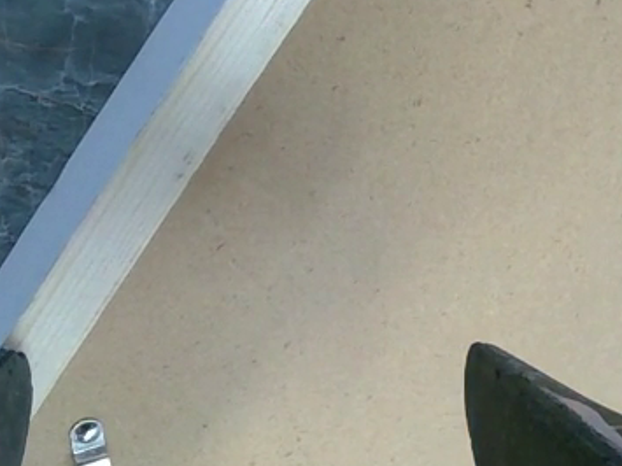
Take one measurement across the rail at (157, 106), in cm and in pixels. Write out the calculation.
Real span ≈ 2.3 cm
Edges: (121, 82), (213, 143)
Span in the image = √((213 - 121)² + (143 - 82)²) = 110 px
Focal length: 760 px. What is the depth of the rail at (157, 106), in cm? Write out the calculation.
Distance = focal length · real span / span in the image = 760 · 2.3 / 110 = 15.9 cm
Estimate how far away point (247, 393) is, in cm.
19.7
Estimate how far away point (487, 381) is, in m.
0.132
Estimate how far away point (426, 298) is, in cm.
21.8
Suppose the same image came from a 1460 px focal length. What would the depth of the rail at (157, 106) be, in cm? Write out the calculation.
Distance = focal length · real span / span in the image = 1460 · 2.3 / 110 = 30.5 cm
